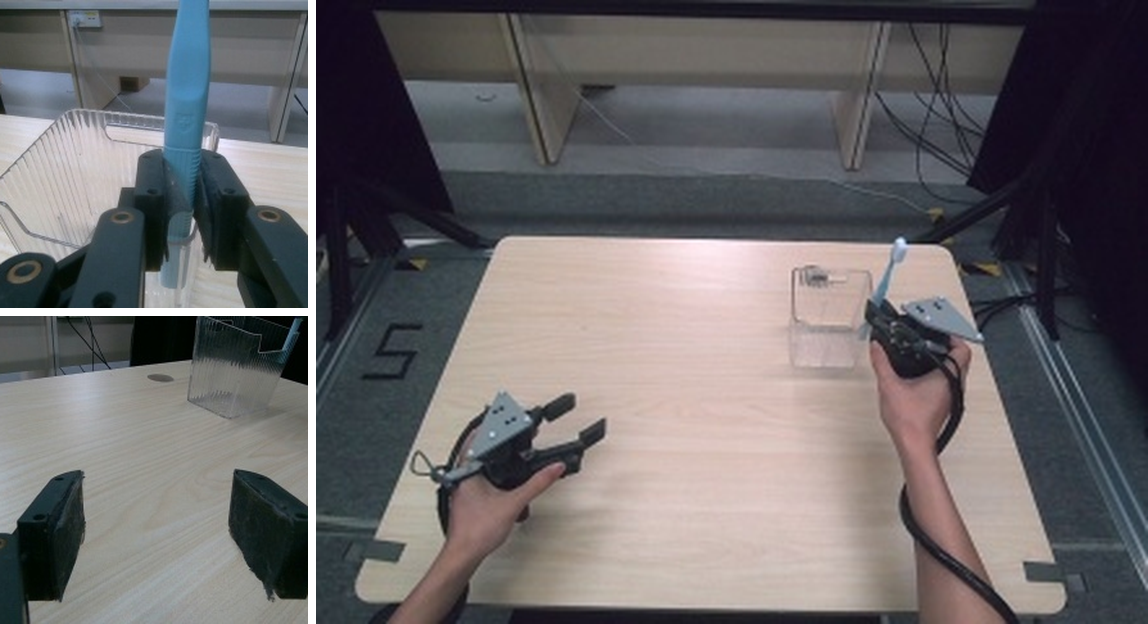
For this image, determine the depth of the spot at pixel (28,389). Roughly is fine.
0.39 m.

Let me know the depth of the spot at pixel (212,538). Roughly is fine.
0.20 m.

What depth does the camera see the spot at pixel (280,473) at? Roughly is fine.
0.28 m.

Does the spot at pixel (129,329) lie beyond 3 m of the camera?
No.

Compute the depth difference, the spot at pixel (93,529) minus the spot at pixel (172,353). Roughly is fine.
-1.20 m.

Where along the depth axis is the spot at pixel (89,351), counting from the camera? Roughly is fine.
1.62 m.

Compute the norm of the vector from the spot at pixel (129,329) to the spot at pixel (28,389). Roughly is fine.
1.54 m.

